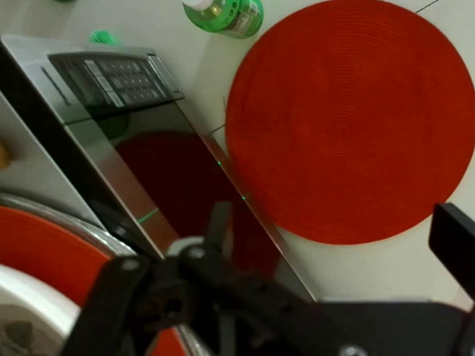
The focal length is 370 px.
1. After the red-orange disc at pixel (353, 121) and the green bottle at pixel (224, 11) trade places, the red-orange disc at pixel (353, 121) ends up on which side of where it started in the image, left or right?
left
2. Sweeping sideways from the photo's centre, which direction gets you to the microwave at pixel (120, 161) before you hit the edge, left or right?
left
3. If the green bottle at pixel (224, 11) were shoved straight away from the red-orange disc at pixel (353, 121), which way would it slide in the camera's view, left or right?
left
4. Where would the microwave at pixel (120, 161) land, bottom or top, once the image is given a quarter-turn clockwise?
top
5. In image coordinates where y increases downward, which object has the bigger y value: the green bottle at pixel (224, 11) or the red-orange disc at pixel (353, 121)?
the red-orange disc
